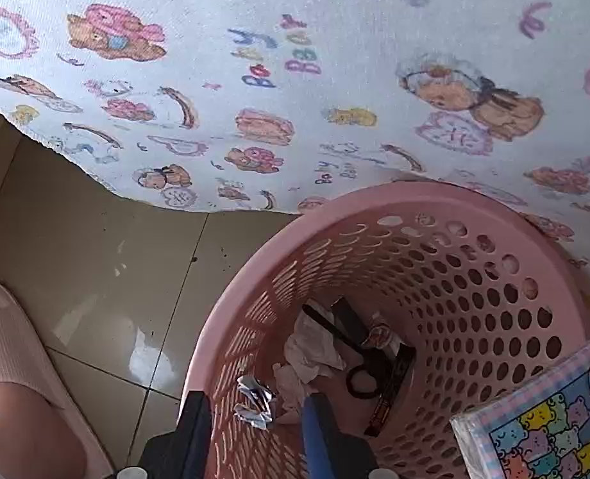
What depth does the camera see the spot at (x=506, y=294) at? ~23.8 centimetres
Is the spot at (x=223, y=129) nearer the camera than the spot at (x=341, y=345), or is it the reverse? the spot at (x=223, y=129)
Let me know the depth of the spot at (x=24, y=106). ~15.4 centimetres
Which one is deeper in the image, the spot at (x=469, y=423) or the spot at (x=335, y=148)? the spot at (x=335, y=148)
I'd like to know the distance between the spot at (x=506, y=294) and the spot at (x=341, y=345). ~18.4 centimetres
At what distance from the camera does the spot at (x=379, y=249) appear? ~26.3 centimetres
Measure the spot at (x=469, y=423) to the spot at (x=24, y=106), straight line. ~23.2 centimetres
